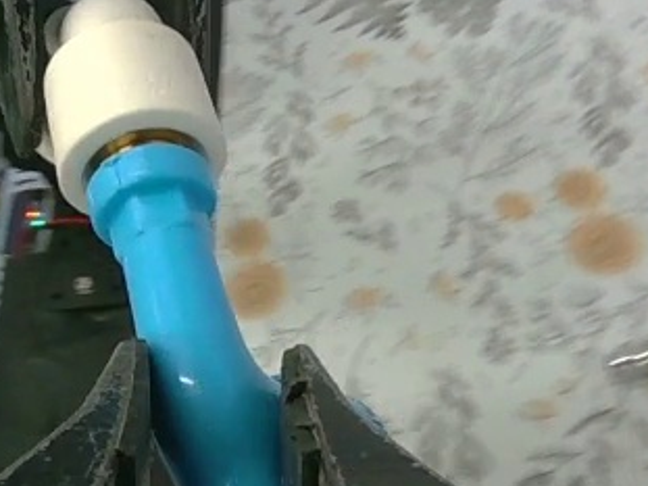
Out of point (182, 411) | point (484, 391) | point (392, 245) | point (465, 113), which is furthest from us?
point (465, 113)

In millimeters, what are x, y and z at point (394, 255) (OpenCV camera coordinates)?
(41, 8, 498)

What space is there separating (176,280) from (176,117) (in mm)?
38

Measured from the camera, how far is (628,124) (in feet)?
1.706

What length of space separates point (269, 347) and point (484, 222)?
14.8 cm

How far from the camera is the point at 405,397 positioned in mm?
448

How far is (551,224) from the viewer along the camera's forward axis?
492mm

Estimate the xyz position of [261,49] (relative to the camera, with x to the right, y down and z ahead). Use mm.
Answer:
(-48, -145, 615)

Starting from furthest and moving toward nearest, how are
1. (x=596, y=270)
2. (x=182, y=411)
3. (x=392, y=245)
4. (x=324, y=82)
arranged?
(x=324, y=82), (x=392, y=245), (x=596, y=270), (x=182, y=411)

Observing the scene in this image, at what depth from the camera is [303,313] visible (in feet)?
1.594

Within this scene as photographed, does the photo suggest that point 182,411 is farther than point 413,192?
No

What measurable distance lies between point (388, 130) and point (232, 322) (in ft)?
1.358

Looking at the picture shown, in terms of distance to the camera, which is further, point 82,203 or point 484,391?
point 484,391

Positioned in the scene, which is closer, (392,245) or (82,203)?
(82,203)

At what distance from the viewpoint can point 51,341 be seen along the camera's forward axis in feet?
1.635

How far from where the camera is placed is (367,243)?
506mm

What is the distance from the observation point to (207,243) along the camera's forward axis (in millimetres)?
160

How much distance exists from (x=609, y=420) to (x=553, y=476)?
0.135 feet

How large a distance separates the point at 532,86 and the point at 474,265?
141 millimetres

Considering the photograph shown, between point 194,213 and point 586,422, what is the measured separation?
32.1cm

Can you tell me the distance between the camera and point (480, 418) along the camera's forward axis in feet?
1.426

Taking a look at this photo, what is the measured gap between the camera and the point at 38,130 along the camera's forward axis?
188 millimetres

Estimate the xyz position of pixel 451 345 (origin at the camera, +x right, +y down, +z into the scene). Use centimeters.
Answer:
(6.9, 5.7, 46.0)
